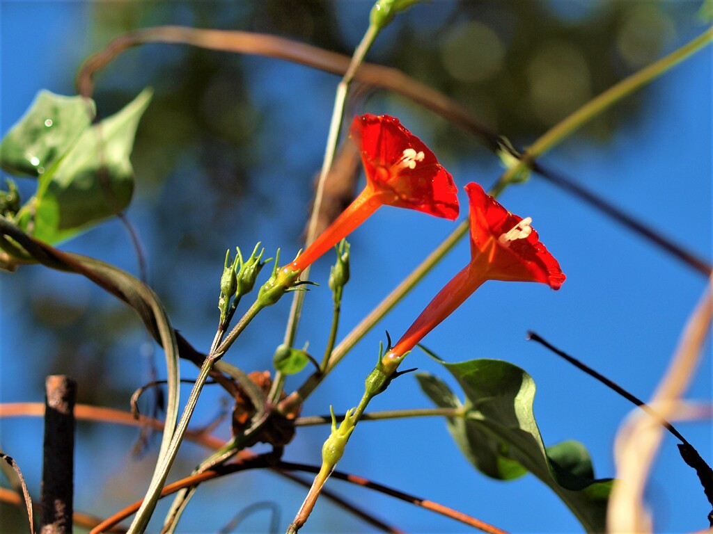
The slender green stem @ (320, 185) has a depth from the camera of 17.0 cm.
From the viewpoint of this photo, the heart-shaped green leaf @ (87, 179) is 18.8 cm away.
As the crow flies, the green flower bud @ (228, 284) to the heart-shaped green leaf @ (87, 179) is 6.7 cm.
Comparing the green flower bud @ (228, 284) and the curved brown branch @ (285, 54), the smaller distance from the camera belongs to the green flower bud.
